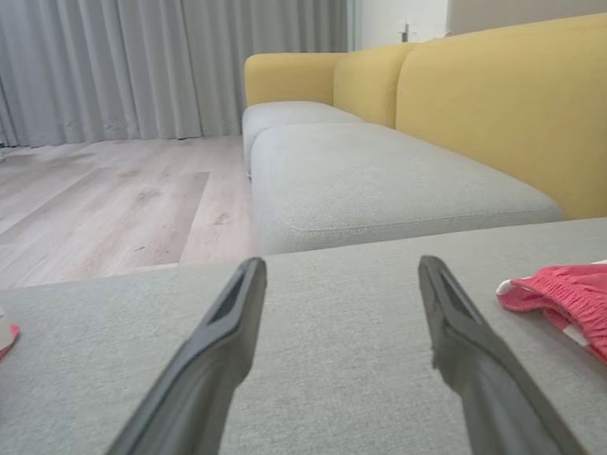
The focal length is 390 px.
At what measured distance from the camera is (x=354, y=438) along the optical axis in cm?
20.4

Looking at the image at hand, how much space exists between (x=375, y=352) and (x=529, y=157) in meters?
0.76

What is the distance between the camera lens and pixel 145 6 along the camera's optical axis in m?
3.19

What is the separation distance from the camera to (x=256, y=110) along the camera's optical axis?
228.5 centimetres

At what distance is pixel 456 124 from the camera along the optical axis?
44.72 inches

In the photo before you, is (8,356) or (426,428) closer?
(426,428)

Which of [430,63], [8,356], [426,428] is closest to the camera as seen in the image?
[426,428]

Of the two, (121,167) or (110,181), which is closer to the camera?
(110,181)

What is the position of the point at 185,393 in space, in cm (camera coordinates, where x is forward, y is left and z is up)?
(6.5, 1.9, -2.8)

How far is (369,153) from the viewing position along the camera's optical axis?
3.078 feet

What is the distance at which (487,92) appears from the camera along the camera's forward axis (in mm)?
973

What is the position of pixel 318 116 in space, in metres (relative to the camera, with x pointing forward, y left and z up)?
(1.771, -0.071, 0.503)

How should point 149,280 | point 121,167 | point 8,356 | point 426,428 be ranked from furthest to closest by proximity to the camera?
1. point 121,167
2. point 149,280
3. point 8,356
4. point 426,428

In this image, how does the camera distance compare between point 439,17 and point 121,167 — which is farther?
point 121,167

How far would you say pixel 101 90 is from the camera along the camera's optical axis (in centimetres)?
337.5

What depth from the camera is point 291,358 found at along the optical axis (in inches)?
10.37

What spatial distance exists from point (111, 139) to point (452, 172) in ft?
11.27

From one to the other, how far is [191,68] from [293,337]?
11.597 ft

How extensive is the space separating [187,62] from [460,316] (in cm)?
370.0

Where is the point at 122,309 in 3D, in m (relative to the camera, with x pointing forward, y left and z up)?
(0.347, 0.156, -0.071)

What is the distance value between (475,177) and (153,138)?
10.938 feet

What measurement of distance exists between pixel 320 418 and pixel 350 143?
919 millimetres

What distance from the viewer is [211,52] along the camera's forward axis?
11.069ft
